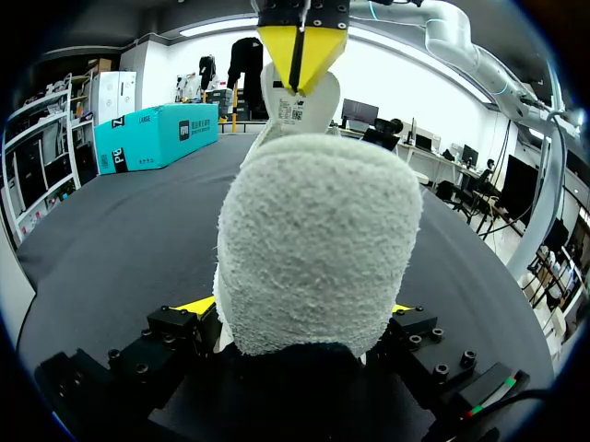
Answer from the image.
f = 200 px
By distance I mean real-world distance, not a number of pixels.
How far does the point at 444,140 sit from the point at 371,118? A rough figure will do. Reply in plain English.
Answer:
The straight-line distance between the point at 371,118 and the point at 444,140 is 1.8 m.
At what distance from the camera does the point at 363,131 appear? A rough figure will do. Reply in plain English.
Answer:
In camera coordinates, the point at 363,131 has a depth of 2.6 m.
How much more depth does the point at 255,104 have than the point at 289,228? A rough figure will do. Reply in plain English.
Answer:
The extra depth of the point at 255,104 over the point at 289,228 is 2.0 m.
